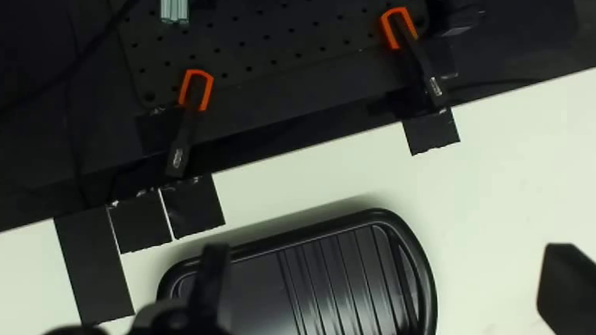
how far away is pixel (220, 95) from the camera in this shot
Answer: 60.7 cm or so.
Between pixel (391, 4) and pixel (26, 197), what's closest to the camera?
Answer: Pixel (391, 4) is closest.
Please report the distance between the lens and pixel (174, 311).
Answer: Close to 11.5 cm.
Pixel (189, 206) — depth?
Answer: Estimated at 54.0 cm.
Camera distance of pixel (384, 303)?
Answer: Its depth is about 55.2 cm.
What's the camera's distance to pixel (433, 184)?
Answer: Roughly 56.7 cm from the viewpoint.
